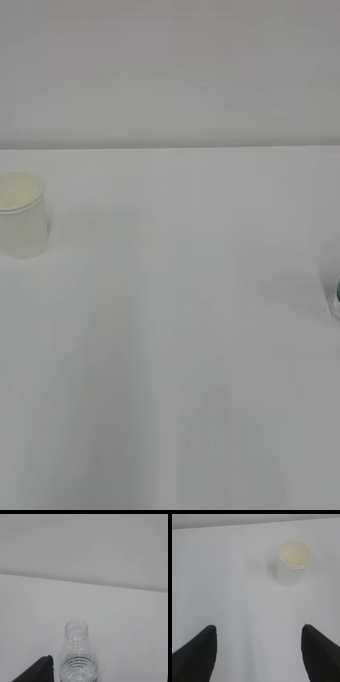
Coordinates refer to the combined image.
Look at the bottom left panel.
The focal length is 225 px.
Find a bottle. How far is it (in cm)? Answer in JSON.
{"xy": [78, 668], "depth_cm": 31.3}
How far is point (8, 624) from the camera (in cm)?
51.5
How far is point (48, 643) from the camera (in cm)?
48.2
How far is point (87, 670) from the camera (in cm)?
31.8
